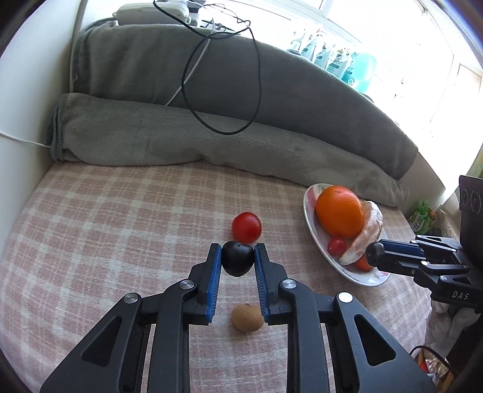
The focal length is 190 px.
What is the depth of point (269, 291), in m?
0.07
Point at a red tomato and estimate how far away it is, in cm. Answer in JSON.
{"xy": [246, 227], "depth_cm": 18.8}
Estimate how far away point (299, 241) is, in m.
0.23
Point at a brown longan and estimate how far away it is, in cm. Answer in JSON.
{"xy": [247, 317], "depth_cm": 12.4}
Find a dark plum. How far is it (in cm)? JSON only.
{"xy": [238, 258], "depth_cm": 11.4}
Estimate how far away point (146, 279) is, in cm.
14.0
